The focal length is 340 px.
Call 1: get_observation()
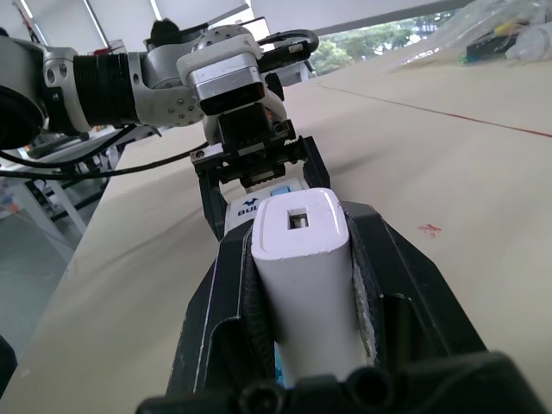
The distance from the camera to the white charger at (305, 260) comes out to 0.069m.
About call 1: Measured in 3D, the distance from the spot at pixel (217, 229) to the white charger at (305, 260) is 0.146m.
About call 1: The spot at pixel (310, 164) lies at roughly 0.227m from the camera.
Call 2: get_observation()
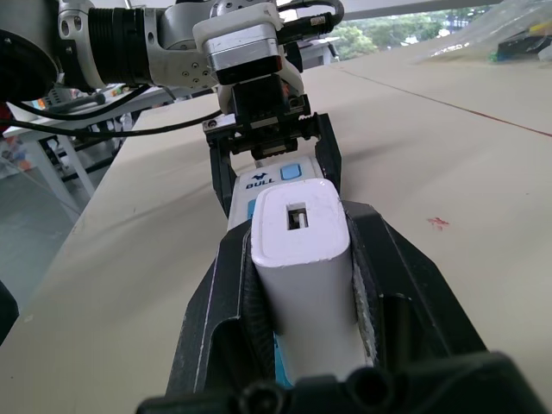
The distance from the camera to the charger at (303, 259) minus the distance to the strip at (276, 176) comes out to -0.144m.
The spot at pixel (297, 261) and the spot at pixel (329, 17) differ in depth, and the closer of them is the spot at pixel (297, 261).
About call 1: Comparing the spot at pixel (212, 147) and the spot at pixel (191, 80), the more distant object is the spot at pixel (212, 147).
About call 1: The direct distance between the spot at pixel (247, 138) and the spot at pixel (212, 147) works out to 0.025m.
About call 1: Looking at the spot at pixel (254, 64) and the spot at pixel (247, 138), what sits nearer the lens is the spot at pixel (254, 64).
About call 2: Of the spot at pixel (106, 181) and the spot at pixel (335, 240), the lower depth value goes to the spot at pixel (335, 240).
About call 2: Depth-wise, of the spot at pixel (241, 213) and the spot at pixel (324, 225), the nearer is the spot at pixel (324, 225).
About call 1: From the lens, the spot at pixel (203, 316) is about 0.062m away.
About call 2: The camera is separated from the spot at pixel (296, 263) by 0.069m.
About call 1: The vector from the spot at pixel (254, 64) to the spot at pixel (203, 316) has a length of 0.161m.
